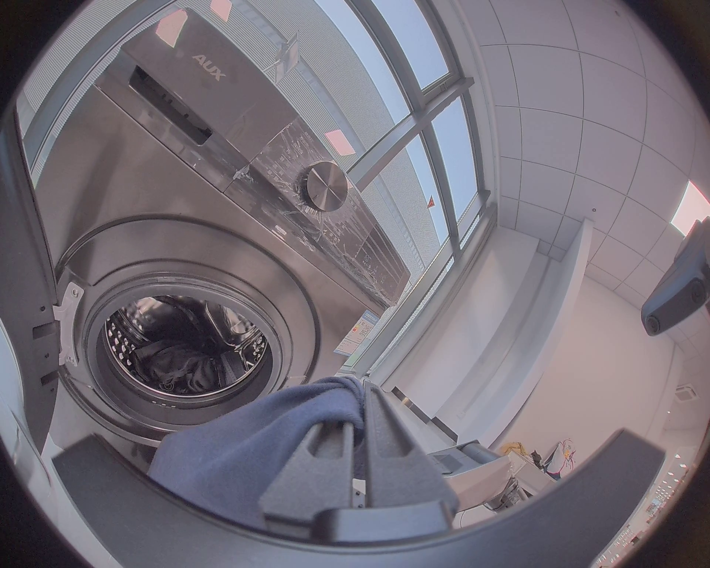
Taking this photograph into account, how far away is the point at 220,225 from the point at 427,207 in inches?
71.28

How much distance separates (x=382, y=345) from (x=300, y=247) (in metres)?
1.997

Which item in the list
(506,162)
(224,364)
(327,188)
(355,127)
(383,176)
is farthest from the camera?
(506,162)

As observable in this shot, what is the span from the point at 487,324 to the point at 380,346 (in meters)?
1.400

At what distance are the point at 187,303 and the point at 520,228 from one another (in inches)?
137.67

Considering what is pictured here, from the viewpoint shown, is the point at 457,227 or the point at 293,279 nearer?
the point at 293,279

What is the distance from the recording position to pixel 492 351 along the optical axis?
203.7cm

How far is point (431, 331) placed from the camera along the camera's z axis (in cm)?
231.4

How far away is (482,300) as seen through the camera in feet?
7.289

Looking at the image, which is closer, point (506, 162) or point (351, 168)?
point (351, 168)

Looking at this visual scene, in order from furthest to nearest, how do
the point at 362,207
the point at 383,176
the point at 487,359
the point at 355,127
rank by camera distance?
the point at 487,359, the point at 383,176, the point at 355,127, the point at 362,207

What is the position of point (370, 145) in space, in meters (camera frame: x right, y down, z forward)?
(0.097, -0.869, 1.044)

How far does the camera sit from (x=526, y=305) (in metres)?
2.001

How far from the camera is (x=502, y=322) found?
208.6 centimetres

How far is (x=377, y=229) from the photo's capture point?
1.004 feet

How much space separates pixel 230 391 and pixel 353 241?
0.402m

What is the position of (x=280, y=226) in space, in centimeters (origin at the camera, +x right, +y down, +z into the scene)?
(-8.5, -6.6, 20.5)

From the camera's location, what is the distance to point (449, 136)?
1335 mm

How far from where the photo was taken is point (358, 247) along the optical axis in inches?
11.37

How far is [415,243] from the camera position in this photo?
5.858ft

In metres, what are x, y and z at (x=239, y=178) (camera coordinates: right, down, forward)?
(-0.114, -0.103, 0.156)

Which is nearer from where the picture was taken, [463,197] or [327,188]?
[327,188]

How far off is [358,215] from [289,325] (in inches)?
7.83
